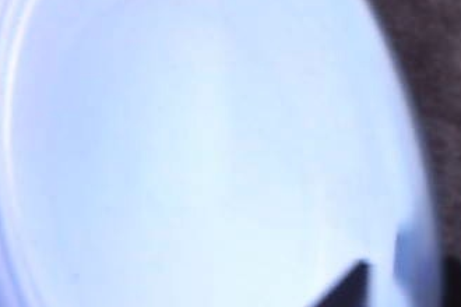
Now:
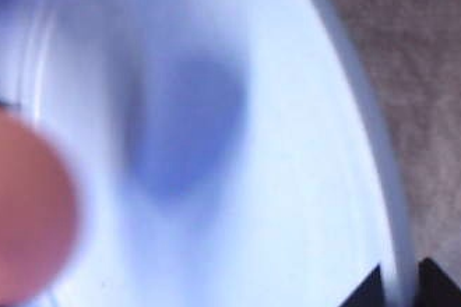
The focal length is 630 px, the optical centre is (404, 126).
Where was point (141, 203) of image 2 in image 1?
out of view
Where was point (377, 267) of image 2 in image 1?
on the gripper
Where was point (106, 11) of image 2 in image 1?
out of view
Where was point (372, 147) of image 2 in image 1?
moved
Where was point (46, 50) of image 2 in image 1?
out of view
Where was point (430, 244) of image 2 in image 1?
out of view
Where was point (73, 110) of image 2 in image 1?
out of view
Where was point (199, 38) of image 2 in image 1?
out of view
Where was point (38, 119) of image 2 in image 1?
out of view
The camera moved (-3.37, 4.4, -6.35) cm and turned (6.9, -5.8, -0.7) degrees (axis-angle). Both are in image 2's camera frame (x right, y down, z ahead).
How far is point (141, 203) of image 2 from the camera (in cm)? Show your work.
Match in image 1: out of view, so can't triangulate
Depth ≈ 19.0 cm
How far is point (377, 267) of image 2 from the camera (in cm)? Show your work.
Match in image 1: it moves with the camera, so can't triangulate
Depth ≈ 11.6 cm
